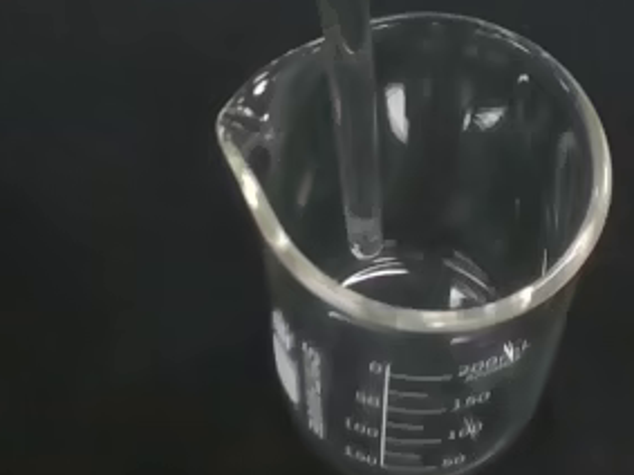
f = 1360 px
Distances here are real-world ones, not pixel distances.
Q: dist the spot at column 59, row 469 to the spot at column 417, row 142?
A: 4.6 inches
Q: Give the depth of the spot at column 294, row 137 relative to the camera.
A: 10.8 inches
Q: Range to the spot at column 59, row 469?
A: 12.9 inches
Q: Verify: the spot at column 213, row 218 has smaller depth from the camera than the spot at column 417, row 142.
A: no
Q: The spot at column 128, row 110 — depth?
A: 14.8 inches
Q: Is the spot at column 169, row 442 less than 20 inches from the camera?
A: yes
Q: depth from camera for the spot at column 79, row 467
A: 12.9 inches
